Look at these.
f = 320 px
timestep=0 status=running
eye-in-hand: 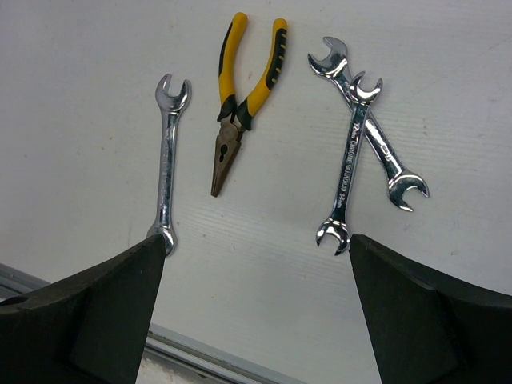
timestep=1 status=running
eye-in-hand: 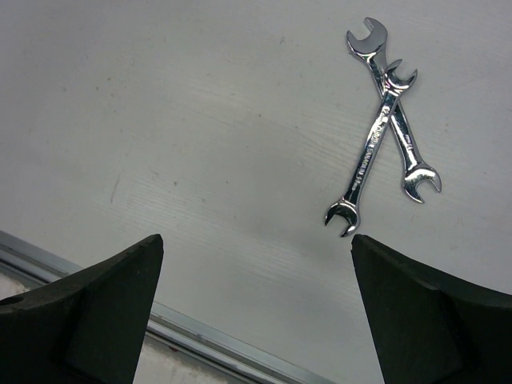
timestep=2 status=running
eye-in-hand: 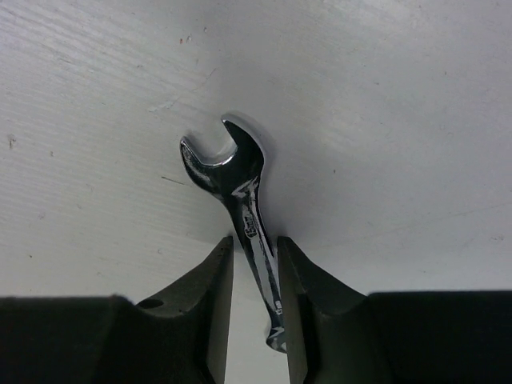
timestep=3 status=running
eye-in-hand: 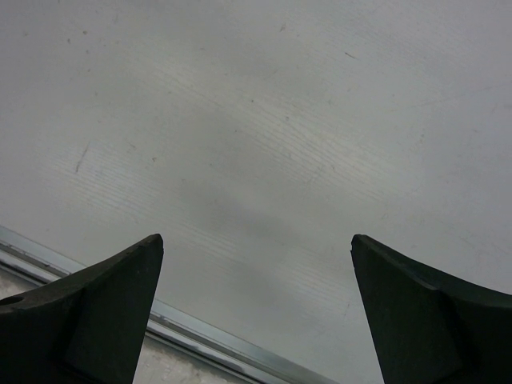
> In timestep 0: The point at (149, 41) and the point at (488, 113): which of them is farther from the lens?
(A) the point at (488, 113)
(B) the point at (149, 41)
B
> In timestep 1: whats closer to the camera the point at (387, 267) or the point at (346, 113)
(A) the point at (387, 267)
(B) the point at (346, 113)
A
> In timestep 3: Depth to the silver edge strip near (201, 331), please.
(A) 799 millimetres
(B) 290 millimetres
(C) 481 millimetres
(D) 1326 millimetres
B
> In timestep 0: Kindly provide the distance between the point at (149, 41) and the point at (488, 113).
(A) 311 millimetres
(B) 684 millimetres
A
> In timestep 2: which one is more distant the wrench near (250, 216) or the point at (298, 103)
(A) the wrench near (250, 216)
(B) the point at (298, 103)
A
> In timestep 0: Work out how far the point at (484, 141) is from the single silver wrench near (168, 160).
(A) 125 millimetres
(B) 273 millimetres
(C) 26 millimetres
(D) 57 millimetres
B
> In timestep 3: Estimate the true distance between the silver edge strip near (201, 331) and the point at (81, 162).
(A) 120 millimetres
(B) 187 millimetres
B
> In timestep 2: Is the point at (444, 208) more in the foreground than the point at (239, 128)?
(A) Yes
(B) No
B
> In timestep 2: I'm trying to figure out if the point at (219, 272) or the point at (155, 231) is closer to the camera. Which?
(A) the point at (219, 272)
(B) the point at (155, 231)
A
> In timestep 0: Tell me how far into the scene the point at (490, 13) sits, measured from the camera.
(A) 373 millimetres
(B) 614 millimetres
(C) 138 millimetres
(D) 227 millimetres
D
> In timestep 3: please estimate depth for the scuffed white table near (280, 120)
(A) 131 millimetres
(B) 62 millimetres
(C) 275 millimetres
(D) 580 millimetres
C
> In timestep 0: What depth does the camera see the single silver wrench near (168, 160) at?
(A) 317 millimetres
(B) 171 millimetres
A
